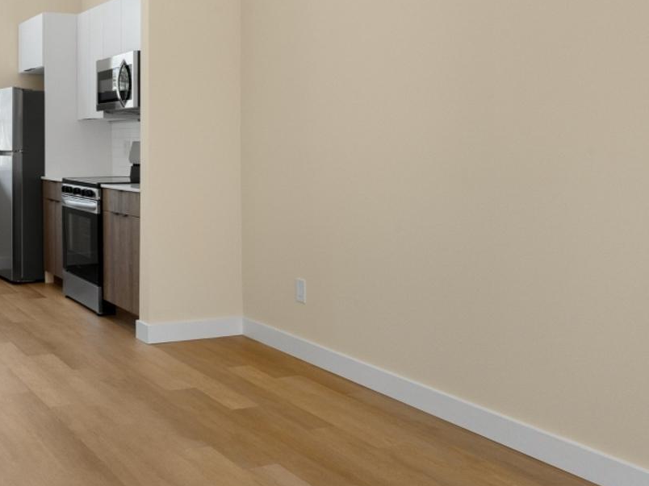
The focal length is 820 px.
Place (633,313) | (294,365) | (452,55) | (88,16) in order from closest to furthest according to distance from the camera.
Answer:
(633,313) → (452,55) → (294,365) → (88,16)

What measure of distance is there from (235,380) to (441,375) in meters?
0.97

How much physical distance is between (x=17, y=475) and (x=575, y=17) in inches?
98.9

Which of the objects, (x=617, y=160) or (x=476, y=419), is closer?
(x=617, y=160)

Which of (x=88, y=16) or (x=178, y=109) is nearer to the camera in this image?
(x=178, y=109)

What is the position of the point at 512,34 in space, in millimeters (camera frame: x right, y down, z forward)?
(679, -799, 3307)

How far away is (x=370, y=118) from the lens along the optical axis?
395cm

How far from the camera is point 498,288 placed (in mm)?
3439

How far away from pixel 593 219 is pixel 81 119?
4.45 metres

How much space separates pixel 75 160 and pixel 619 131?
4.51m

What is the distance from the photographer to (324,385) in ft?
13.3

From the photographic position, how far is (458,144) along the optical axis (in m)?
3.55

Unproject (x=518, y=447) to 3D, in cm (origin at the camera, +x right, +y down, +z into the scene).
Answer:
(69, 76, 340)

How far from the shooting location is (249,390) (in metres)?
3.88

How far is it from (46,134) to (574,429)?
458 cm

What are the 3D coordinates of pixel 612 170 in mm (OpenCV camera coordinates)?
(920, -252, 3027)

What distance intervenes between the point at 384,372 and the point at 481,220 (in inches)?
36.0

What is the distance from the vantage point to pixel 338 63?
411 cm

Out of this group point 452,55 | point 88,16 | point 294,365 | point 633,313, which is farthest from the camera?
point 88,16

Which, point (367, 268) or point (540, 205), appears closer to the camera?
point (540, 205)

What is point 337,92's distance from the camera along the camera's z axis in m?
4.13

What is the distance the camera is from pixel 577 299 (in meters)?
3.17

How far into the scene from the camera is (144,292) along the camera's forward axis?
15.3 feet
